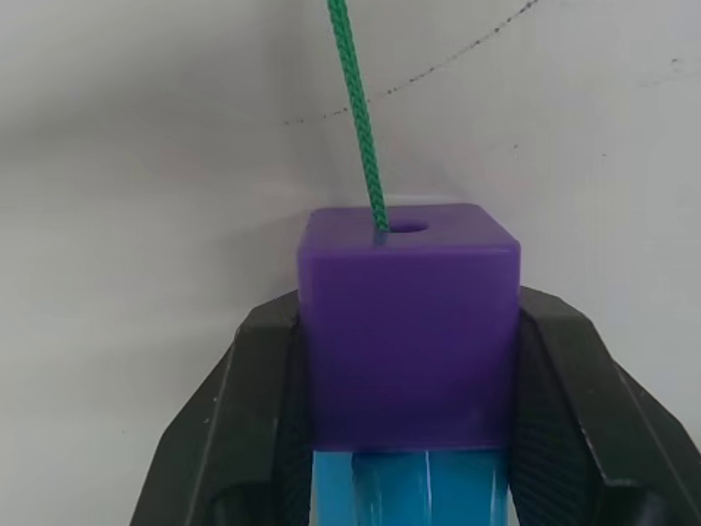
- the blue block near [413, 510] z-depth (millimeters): 86
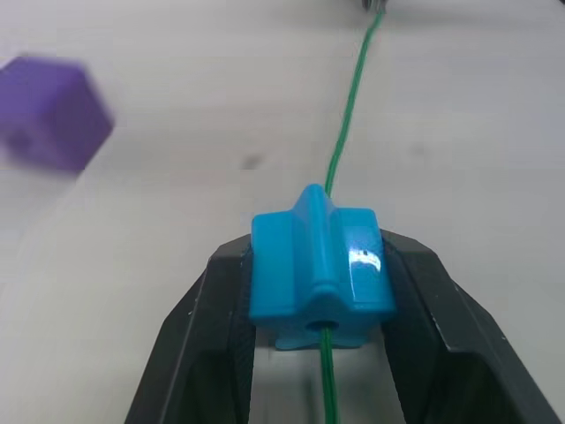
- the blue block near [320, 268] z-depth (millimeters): 69
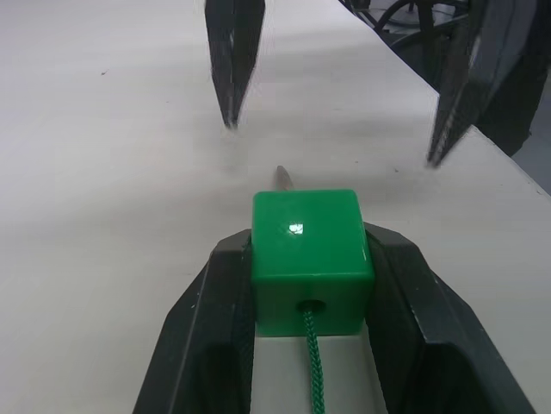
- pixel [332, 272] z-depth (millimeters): 75
